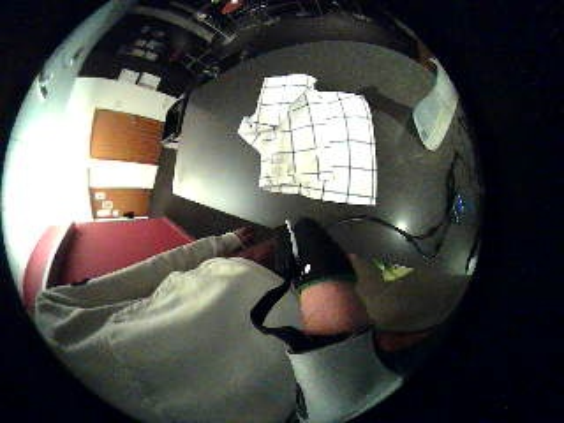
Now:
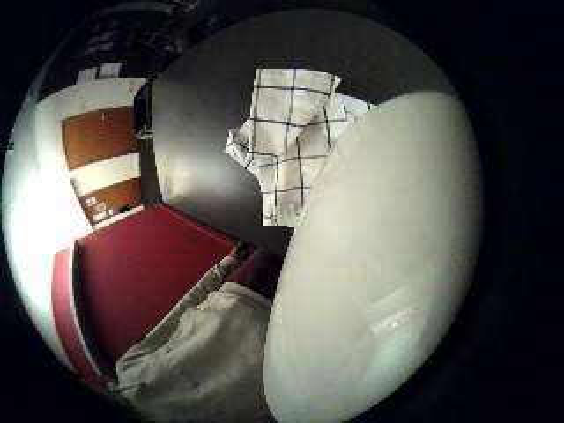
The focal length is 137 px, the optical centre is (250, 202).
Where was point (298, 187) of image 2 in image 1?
[289, 152]
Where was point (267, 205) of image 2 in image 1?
[264, 169]
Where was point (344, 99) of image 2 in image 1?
[320, 93]
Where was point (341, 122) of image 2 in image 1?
[317, 104]
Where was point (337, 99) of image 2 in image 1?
[315, 93]
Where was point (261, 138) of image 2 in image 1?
[264, 115]
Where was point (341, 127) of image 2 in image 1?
[318, 108]
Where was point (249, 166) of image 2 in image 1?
[254, 142]
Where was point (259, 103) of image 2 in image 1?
[265, 95]
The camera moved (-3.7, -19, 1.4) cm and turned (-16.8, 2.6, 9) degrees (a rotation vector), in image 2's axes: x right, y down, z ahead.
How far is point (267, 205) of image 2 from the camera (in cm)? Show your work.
In image 1: (264, 169)
Lens distortion: small
With the camera's turn undone = (264, 169) rotated by (16.8, -2.6, -9) degrees = (250, 121)
Disparity in y = 121 − 205 = -84 px
Pixels from centre = 121 − 202 = -81 px
Depth = (focal length × move down − pixels from centre × move ahead) ÷ disparity = (137 × (-19) − (-81) × 1.4) ÷ (-84) = (-2603 − (-113.4)) ÷ (-84) = -2489.6 ÷ (-84) = 29.6 cm
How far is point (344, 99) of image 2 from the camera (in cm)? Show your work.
In image 1: (320, 93)
Lens distortion: too large to triangulate
Depth ≈ 15.3 cm
